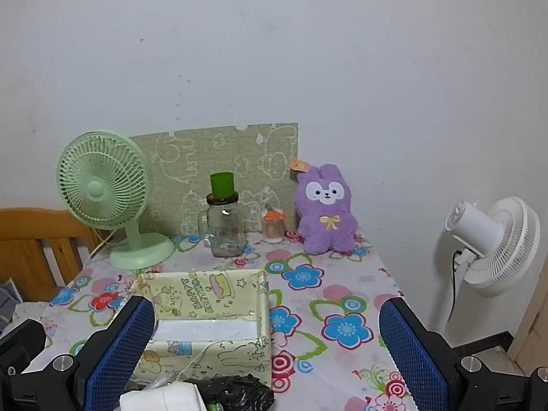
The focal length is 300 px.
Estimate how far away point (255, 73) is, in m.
0.669
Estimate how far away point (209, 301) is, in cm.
44.8
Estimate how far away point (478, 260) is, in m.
0.661
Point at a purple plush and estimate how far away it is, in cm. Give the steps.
Location: (326, 227)
Edges: (299, 212), (349, 206)
Apparent span = √((349 − 299)² + (212 − 206)²) = 50 px
Actual span ≈ 11.9 cm
Distance = focal length × actual span / apparent span = 300 × 11.9 / 50 = 71.4 cm
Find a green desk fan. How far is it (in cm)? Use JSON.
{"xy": [104, 179], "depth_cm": 52.3}
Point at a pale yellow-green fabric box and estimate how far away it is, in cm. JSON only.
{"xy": [234, 293], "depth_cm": 44.5}
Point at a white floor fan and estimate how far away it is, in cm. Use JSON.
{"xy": [500, 238], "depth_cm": 60.4}
